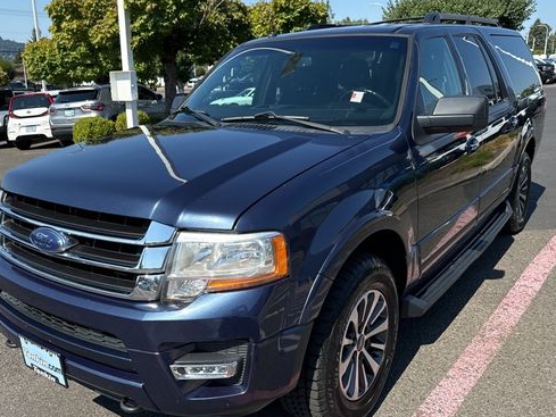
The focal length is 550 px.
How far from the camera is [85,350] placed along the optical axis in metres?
2.21

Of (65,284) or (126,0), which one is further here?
(126,0)

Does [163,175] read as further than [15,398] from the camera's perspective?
No

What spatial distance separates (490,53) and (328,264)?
319cm

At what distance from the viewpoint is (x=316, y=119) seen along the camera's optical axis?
10.3 ft

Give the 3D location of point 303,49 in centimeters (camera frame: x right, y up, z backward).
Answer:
(17, 107, -367)

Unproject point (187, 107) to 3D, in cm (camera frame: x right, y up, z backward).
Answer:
(-65, 72, -387)

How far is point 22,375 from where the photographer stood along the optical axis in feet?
10.3

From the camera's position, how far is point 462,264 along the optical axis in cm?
375

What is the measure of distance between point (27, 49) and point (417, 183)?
27.9 meters

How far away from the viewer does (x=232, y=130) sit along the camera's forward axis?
3.08m

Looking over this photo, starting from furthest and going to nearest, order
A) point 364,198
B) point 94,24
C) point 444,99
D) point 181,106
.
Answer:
point 94,24 > point 181,106 > point 444,99 > point 364,198

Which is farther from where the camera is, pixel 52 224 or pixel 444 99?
pixel 444 99

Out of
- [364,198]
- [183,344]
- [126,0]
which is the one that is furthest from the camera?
[126,0]

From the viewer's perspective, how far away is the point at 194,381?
2.09m

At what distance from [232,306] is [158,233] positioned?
1.27ft

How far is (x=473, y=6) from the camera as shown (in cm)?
2915

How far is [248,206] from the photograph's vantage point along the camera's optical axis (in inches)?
82.0

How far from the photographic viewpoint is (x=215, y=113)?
356 centimetres

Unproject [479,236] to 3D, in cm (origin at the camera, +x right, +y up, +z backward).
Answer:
(154, -22, -433)

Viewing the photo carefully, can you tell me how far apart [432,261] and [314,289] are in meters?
1.42

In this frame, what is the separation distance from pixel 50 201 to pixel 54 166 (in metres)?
0.35

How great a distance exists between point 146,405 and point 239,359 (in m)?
0.43
